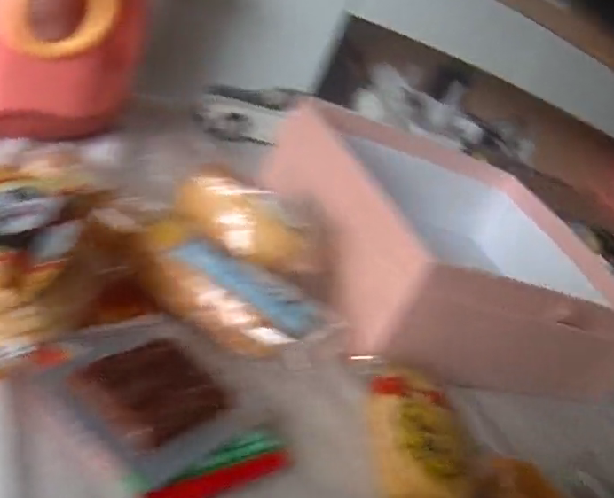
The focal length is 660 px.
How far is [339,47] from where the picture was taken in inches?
70.56

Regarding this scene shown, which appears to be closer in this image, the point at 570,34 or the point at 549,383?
the point at 549,383

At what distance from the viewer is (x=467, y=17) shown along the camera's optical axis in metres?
1.659

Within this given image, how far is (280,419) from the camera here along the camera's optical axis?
0.271 metres

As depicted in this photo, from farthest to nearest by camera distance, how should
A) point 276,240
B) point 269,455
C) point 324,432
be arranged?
point 276,240, point 324,432, point 269,455

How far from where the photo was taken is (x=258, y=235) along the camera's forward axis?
12.15 inches

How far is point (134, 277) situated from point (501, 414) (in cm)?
20.9

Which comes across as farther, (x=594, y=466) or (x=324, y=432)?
(x=594, y=466)

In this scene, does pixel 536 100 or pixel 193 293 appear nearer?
pixel 193 293

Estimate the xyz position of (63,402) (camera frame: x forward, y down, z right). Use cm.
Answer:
(22.6, 5.4, -8.9)

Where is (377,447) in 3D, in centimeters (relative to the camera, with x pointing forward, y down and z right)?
(27.1, 8.4, 3.0)

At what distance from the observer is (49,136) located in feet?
1.236

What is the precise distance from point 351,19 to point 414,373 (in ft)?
5.317

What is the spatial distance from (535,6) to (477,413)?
179.4 cm

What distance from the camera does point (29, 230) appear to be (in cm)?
23.3

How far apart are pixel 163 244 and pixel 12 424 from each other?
0.114 m

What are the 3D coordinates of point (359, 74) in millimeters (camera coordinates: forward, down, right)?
(1862, -504, 151)

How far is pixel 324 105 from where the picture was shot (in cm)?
45.3

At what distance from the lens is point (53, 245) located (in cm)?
23.3

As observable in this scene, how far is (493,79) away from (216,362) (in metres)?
2.061

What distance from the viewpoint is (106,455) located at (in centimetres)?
21.5

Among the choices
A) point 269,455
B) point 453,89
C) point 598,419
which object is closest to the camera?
point 269,455

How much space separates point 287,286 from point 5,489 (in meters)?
0.160
